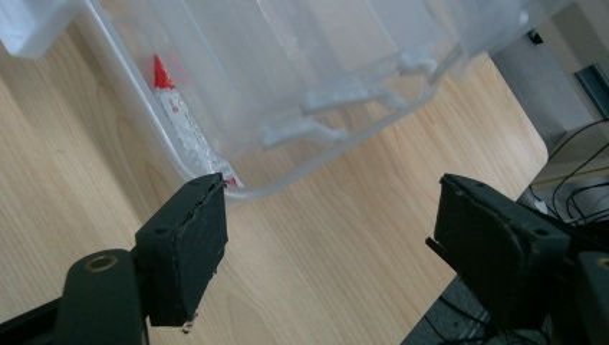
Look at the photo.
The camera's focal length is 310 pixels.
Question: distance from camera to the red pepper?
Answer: not visible

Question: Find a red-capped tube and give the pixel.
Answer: (x=180, y=120)

